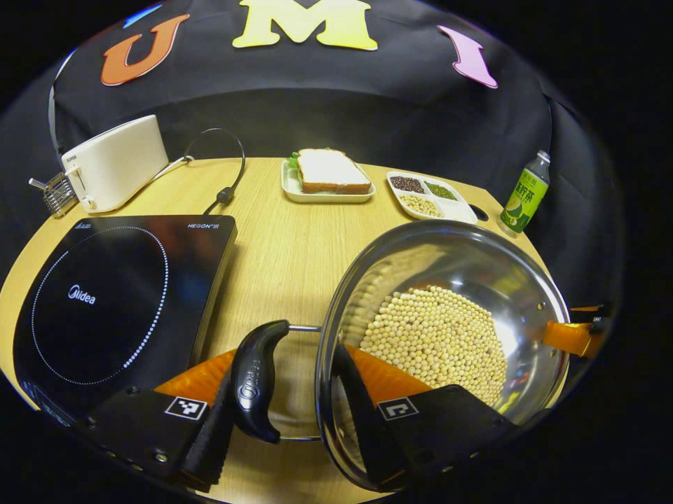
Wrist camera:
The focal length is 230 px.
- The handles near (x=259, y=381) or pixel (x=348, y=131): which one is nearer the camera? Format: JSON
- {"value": "handles near (x=259, y=381)"}
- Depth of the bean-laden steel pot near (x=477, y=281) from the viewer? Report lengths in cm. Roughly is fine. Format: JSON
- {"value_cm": 22}
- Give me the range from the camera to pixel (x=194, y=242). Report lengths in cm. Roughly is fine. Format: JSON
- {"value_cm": 17}
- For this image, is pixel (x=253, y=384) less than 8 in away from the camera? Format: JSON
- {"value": true}
